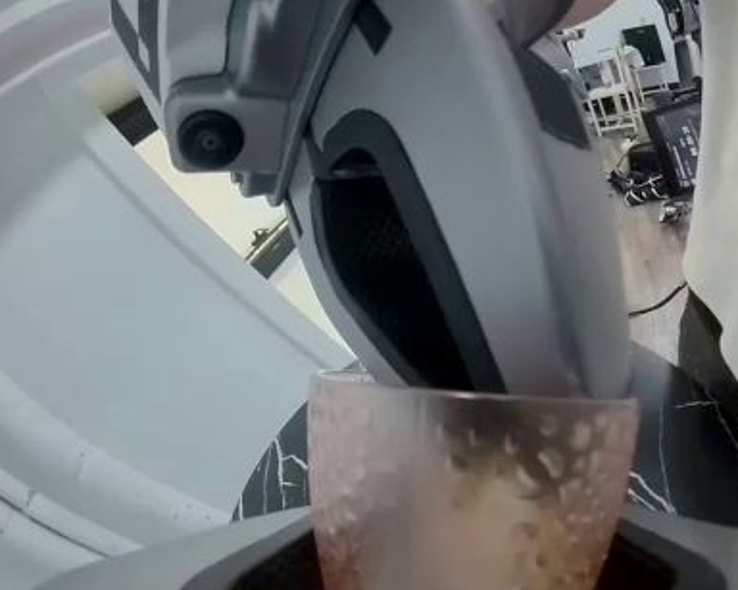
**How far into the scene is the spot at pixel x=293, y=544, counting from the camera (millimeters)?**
Roughly 66 millimeters.

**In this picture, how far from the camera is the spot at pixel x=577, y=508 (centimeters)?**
It's roughly 4.2 centimeters from the lens.

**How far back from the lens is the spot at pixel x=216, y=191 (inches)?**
About 56.0 inches from the camera.

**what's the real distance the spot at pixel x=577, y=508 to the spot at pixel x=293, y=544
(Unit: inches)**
Approximately 3.1 inches.

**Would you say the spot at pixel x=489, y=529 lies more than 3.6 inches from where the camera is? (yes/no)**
no

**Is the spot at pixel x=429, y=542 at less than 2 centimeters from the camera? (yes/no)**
no

